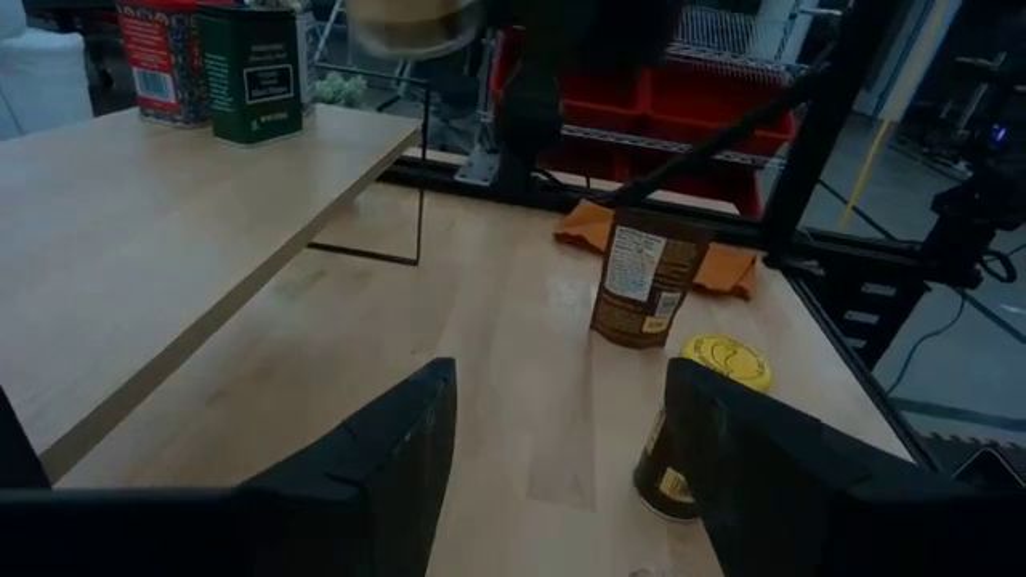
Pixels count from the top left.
how far is the brown packet seen at (658, 247) from the yellow lid seen at (714, 351) in real life
[A] 6 in
[B] 15 in
[C] 9 in
[D] 23 in
A
Width of the brown packet seen at (658, 247) please. Round it.
3 in.
Order the brown packet seen at (658, 247) and the yellow lid seen at (714, 351) by distance to the camera: which is closest?
[A] the brown packet
[B] the yellow lid
B
